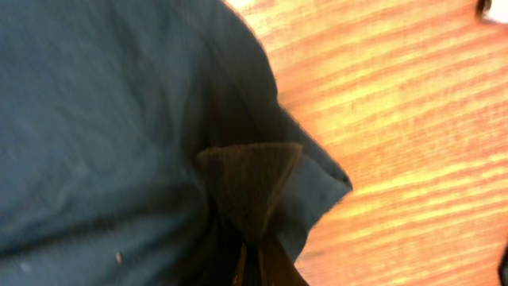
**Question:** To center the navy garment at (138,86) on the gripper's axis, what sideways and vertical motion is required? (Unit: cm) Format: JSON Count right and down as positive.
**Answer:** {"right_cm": -6.1, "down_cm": -4.1}

